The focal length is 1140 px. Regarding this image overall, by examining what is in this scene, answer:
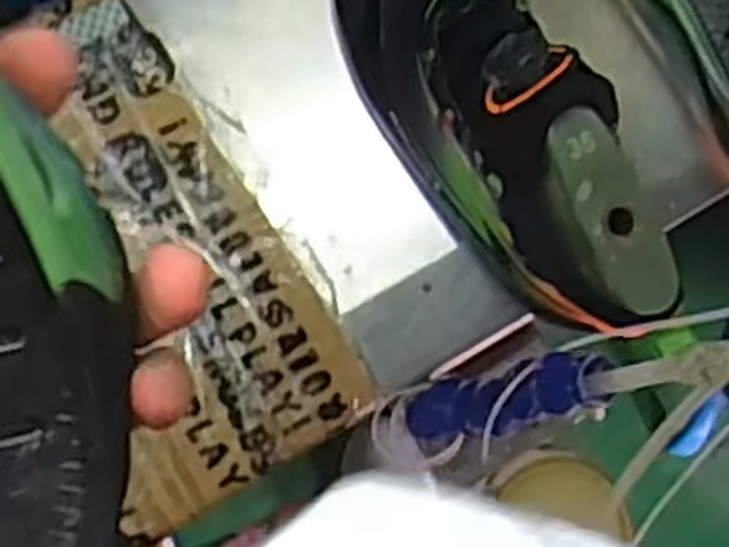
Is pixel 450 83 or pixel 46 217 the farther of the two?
pixel 450 83

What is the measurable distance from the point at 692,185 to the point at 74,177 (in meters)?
0.411

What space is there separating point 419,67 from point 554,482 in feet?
0.703

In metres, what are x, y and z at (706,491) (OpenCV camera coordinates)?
(0.395, 0.253, 1.296)

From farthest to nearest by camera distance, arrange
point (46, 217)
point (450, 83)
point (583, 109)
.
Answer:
point (450, 83), point (583, 109), point (46, 217)

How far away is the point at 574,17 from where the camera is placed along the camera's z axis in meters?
0.562

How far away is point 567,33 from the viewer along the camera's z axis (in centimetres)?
56.2

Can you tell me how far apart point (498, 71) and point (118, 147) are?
0.199 m

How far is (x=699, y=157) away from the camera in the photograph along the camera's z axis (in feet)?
1.873

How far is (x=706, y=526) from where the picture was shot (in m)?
1.302

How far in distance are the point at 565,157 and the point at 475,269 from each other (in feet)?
0.426

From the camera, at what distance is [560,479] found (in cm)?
56.0

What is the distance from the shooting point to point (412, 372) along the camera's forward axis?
550 millimetres

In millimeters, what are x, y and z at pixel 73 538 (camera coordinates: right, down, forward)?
(-55, 51, 232)

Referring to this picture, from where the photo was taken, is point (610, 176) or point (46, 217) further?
point (610, 176)

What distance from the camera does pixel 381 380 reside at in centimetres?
55.0

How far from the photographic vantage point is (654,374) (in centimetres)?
40.8

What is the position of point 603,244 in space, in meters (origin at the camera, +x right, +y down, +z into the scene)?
(0.093, -0.011, 0.438)

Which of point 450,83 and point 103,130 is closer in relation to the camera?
point 450,83

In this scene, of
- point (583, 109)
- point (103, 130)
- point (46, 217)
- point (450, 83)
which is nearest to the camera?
point (46, 217)

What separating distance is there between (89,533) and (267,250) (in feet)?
1.062

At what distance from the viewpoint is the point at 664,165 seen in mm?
560

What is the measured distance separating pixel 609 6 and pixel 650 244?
6.62 inches
